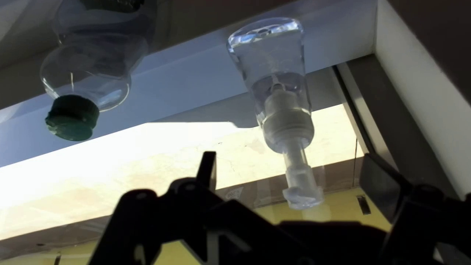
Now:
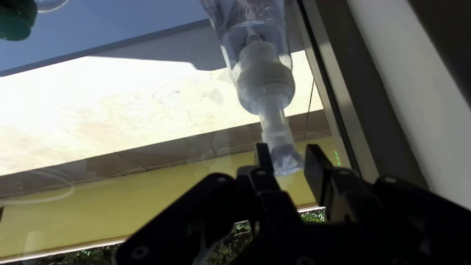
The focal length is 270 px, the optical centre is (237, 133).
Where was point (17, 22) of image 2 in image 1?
[82, 127]
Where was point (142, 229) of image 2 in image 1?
on the gripper
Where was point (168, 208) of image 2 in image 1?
on the gripper
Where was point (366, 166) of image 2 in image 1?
hidden
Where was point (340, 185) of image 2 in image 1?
on the gripper
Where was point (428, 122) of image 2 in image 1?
out of view
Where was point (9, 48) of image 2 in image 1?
hidden
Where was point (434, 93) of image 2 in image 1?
out of view
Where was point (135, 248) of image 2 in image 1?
on the gripper
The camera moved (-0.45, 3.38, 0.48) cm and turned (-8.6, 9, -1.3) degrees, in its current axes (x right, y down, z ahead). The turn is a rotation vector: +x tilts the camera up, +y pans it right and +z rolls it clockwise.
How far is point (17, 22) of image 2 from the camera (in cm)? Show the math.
In image 1: (82, 127)
Lens distortion: small
Corrected for the turn = (82, 127) rotated by (8.6, -9, 1.3) degrees = (17, 78)
Parallax in y = 78 - 22 = 56 px
Pixels from centre = 78 - 133 = -55 px
Depth = (focal length * move down - pixels from centre * move ahead) / parallax = (270 * 3.38 - (-55) * 0.48) / 56 = (912.6 - (-26.4)) / 56 = 939 / 56 = 16.8 cm
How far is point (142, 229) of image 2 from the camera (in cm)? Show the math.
In image 1: it moves with the camera, so can't triangulate
Estimated depth ≈ 9.0 cm
